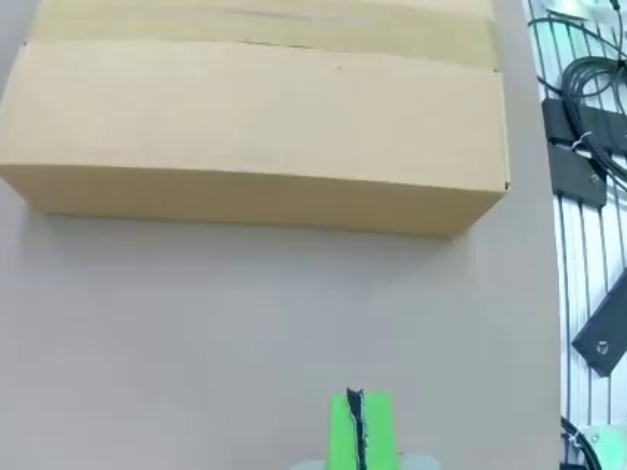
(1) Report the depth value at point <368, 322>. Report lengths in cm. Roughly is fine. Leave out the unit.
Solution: 40
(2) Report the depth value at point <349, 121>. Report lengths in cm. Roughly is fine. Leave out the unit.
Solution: 34
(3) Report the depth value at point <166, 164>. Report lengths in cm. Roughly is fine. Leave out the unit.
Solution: 32
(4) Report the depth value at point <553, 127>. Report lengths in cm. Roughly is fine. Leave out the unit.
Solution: 63
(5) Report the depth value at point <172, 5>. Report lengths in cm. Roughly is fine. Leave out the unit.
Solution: 36
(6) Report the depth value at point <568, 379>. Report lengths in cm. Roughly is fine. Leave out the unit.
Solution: 54
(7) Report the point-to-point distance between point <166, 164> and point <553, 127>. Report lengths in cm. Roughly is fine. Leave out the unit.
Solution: 51
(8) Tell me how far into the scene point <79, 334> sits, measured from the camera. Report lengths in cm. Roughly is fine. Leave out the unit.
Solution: 38
